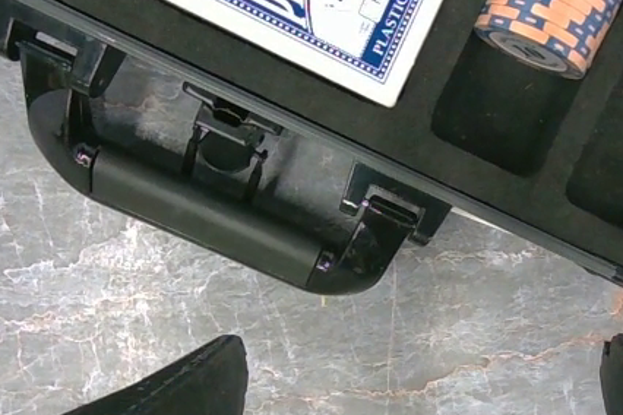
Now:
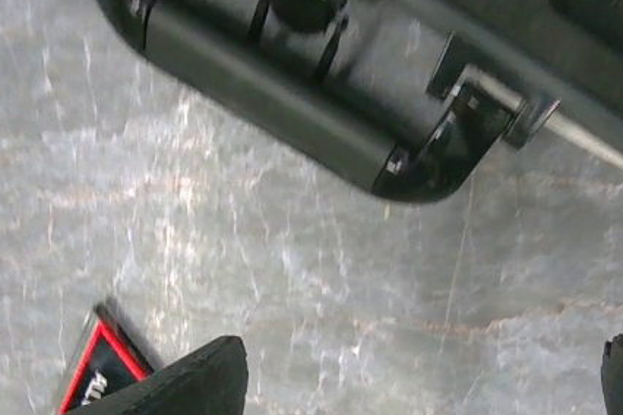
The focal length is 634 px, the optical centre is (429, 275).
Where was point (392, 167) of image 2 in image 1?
[322, 266]
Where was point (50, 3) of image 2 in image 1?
[1, 156]
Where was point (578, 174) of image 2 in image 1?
[484, 248]
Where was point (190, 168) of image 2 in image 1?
[143, 284]
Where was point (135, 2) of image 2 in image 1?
[80, 154]
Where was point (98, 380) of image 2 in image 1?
out of view
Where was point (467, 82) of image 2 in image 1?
[373, 197]
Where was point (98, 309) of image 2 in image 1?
out of view
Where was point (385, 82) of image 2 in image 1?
[307, 192]
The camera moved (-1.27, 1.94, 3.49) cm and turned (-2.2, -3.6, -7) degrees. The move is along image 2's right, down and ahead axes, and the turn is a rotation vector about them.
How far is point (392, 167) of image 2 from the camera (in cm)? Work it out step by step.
In image 1: (322, 266)
Lens distortion: small
With the camera's turn undone = (322, 266) rotated by (2.2, 3.6, 7) degrees = (366, 231)
Parallax in y = 231 - 167 = 64 px
Pixels from centre = 231 - 275 = -44 px
Depth = (focal length × move down - pixels from centre × move ahead) / parallax = (634 × 1.94 - (-44) × 3.49) / 64 = (1229.96 - (-153.56)) / 64 = 1383.52 / 64 = 21.6 cm
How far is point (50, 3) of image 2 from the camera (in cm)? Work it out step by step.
In image 1: (1, 156)
Lens distortion: small
With the camera's turn undone = (1, 156) rotated by (2.2, 3.6, 7) degrees = (71, 88)
Parallax in y = 88 - 3 = 85 px
Pixels from centre = 88 - 275 = -187 px
Depth = (focal length × move down - pixels from centre × move ahead) / parallax = (634 × 1.94 - (-187) × 3.49) / 85 = (1229.96 - (-652.63)) / 85 = 1882.59 / 85 = 22.1 cm
